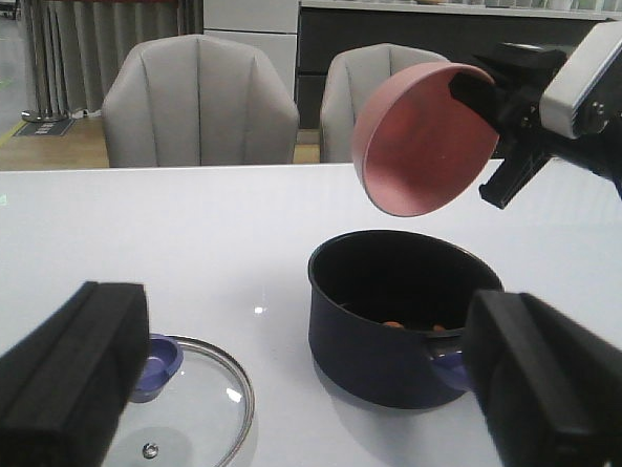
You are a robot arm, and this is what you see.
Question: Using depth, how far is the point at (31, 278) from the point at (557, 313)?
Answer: 61.1cm

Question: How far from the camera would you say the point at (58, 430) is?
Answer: 7.0cm

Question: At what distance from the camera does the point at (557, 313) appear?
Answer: 9.1cm

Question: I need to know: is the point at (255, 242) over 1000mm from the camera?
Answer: No

